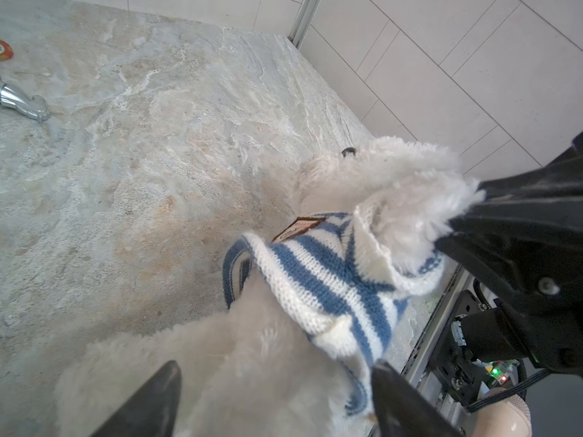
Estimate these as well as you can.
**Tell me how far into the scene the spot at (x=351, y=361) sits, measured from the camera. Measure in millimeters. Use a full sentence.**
Measured from the camera, the spot at (x=351, y=361) is 97 millimeters away.

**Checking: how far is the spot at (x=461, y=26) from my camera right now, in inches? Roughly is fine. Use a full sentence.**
The spot at (x=461, y=26) is at a depth of 22 inches.

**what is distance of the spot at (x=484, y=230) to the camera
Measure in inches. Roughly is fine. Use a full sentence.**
From the lens, the spot at (x=484, y=230) is about 4 inches away.

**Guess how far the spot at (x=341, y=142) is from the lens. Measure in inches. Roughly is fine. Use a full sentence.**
Relative to the camera, the spot at (x=341, y=142) sits at a depth of 22 inches.

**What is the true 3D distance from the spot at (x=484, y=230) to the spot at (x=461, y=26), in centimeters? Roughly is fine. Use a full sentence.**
Measured point to point, the spot at (x=484, y=230) and the spot at (x=461, y=26) are 64 centimeters apart.

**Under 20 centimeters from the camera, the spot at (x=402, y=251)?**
Yes.

